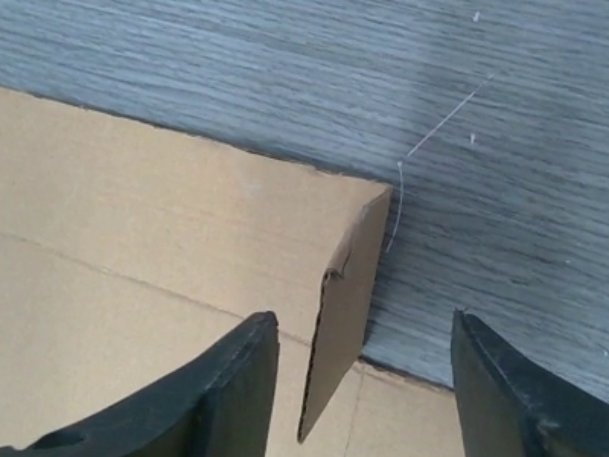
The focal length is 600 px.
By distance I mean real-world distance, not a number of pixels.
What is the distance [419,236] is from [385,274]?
0.017 meters

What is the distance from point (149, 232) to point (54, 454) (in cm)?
16.7

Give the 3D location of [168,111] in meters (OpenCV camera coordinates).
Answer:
(-0.048, -0.041, 0.219)

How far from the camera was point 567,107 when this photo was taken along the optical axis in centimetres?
16.2

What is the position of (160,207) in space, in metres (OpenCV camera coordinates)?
(-0.052, -0.007, 0.225)

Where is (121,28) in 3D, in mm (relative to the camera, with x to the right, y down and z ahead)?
(-65, -71, 224)

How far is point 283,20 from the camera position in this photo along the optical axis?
0.196 meters

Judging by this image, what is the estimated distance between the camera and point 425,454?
0.191 metres

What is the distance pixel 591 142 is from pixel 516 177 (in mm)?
22

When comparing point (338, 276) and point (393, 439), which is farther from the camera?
point (393, 439)

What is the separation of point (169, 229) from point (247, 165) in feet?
0.133

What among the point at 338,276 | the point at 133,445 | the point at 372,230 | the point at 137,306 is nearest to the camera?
the point at 133,445

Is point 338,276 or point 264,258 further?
point 264,258

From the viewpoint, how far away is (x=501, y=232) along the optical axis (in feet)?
0.568

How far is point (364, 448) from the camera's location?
0.656 ft

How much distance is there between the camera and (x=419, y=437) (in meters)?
0.191

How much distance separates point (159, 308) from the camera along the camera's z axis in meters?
0.231

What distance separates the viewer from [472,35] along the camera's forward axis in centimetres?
17.1

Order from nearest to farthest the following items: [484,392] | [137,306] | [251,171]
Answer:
[484,392], [251,171], [137,306]

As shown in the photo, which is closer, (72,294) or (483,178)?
(483,178)

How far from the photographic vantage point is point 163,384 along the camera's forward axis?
10.0cm

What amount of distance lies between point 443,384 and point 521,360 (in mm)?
86

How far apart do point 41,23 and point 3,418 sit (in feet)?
0.553
